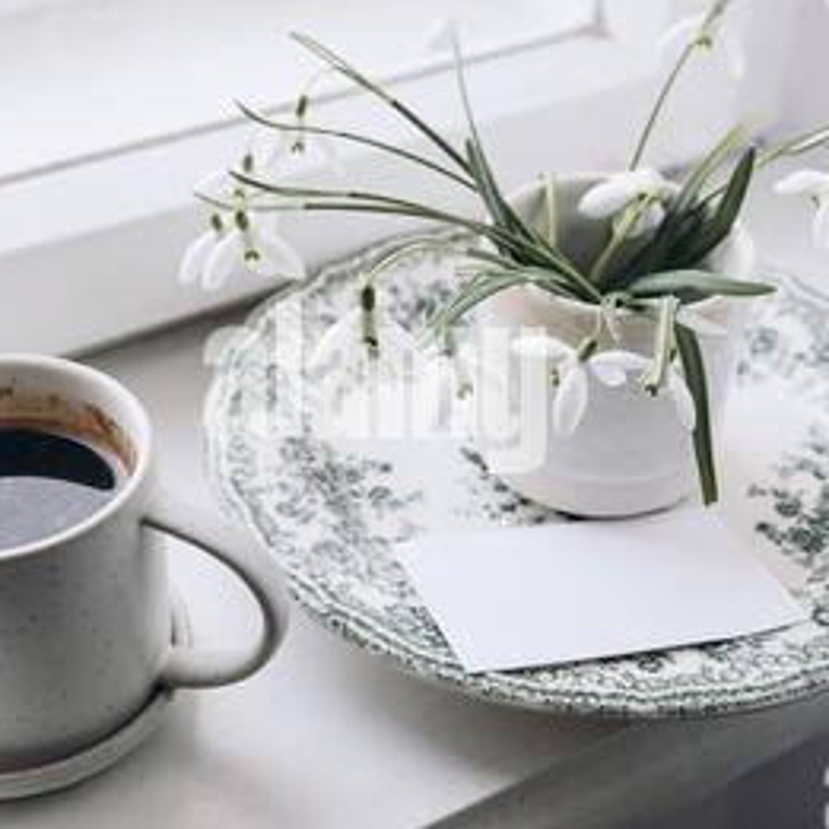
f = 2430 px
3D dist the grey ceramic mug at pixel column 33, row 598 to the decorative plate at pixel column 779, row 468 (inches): 10
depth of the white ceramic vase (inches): 28
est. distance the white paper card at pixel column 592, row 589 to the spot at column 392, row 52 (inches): 9
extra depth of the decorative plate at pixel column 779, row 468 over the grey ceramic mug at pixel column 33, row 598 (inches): 5
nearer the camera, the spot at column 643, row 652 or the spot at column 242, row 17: spot at column 643, row 652
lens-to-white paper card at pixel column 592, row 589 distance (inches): 28
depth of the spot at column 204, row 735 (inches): 28
